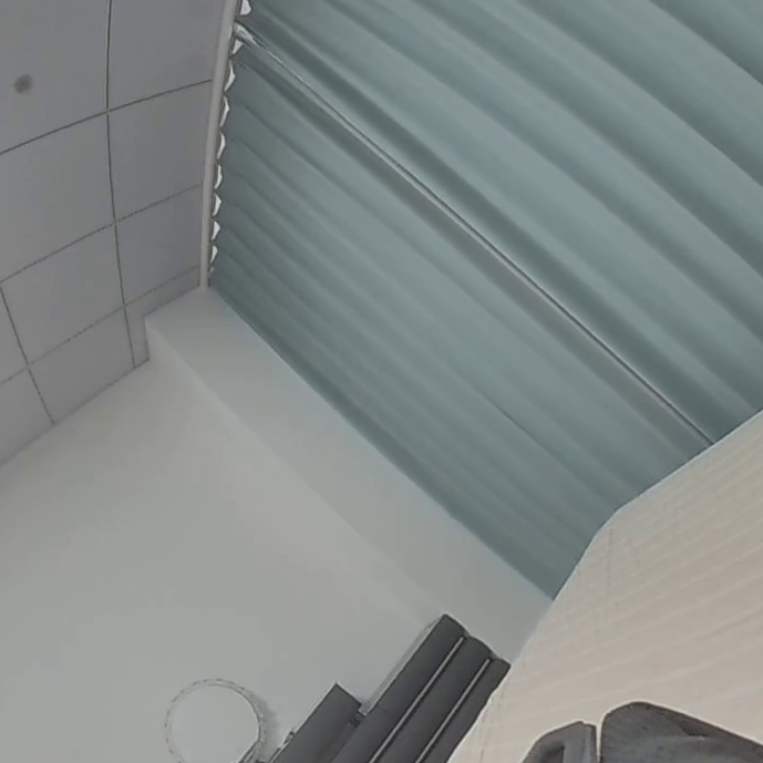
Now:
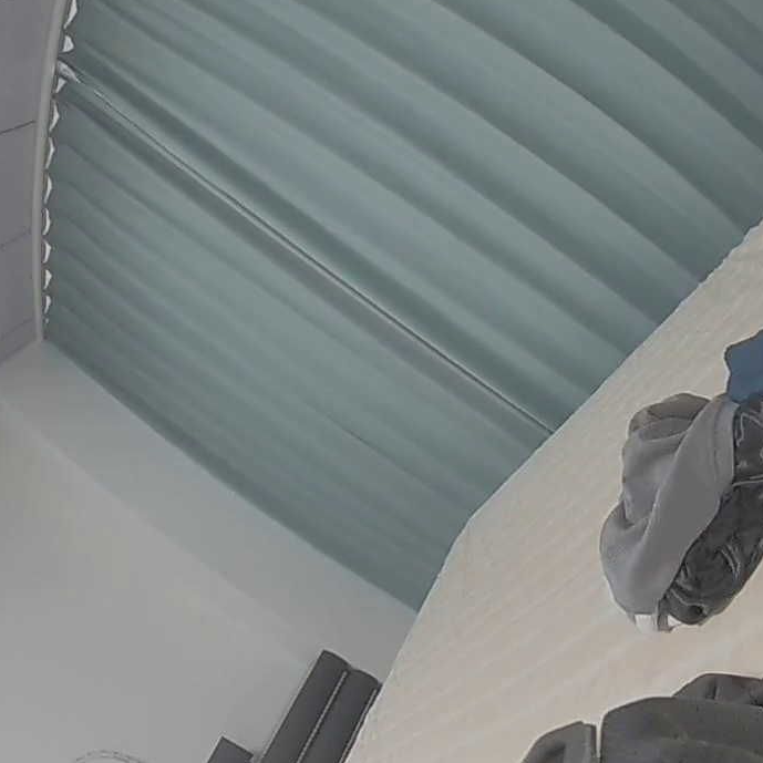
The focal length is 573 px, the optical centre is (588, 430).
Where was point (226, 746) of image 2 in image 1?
[338, 693]
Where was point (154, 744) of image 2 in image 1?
[269, 681]
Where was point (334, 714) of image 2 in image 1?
[445, 679]
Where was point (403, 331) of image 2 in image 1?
[568, 319]
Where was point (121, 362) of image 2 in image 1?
[281, 316]
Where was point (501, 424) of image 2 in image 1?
[658, 425]
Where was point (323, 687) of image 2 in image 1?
[438, 649]
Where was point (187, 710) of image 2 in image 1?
[303, 652]
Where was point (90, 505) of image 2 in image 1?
[238, 447]
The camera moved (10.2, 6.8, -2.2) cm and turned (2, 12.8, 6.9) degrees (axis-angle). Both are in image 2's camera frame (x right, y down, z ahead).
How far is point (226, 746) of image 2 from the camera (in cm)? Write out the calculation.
Match in image 1: (338, 693)
Lens distortion: too large to triangulate
Depth ≈ 213.7 cm
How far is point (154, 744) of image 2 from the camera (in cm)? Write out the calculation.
Match in image 1: (269, 681)
Lens distortion: too large to triangulate
Depth ≈ 218.7 cm
